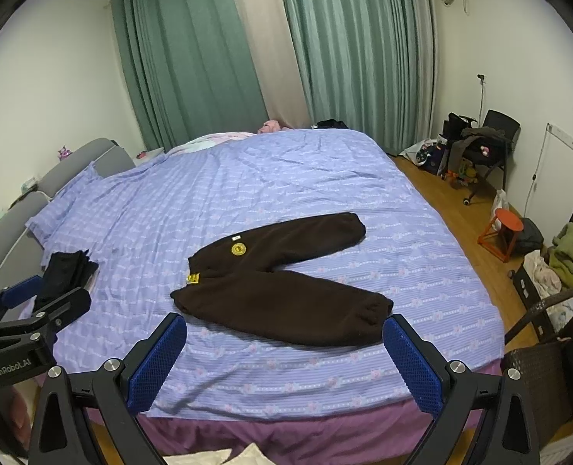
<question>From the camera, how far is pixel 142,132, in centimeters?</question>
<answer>Approximately 223.1 cm.</answer>
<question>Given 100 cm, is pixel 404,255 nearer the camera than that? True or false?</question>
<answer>true</answer>
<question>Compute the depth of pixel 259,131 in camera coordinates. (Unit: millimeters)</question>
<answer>2174 mm from the camera.</answer>
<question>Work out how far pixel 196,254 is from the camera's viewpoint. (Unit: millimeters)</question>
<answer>Somewhere near 693 mm.</answer>
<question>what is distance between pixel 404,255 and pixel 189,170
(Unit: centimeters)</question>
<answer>That's roughly 121.8 cm.</answer>
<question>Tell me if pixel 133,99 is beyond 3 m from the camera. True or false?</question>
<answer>false</answer>
